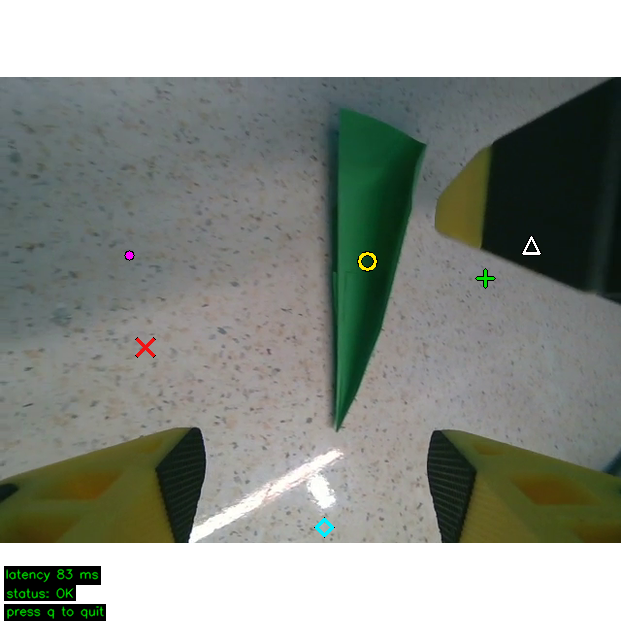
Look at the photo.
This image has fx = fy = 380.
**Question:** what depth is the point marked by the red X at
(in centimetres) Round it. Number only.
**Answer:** 18

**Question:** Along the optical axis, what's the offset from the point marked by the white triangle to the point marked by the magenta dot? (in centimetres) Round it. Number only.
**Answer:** 7

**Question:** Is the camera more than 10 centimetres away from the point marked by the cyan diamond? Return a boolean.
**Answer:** True

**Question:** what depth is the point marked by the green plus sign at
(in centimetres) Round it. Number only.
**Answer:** 32

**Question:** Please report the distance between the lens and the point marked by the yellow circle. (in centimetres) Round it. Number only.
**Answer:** 25

